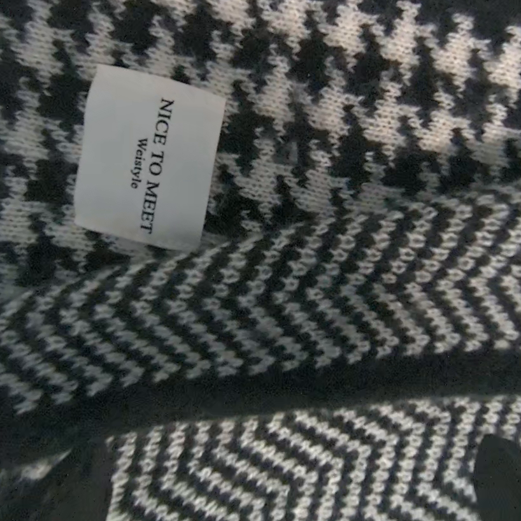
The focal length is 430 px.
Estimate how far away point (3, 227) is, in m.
0.136
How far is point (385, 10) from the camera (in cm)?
13.7
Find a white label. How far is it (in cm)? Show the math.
Position in the image: (154, 120)
Endpoints: (82, 146), (212, 170)
Size in the image = √((212 - 82)² + (170 - 146)²) = 132 px
Actual size ≈ 4.1 cm
Distance from the camera = focal length · actual size / size in the image = 430 · 4.1 / 132 = 13.4 cm
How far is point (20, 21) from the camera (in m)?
0.131
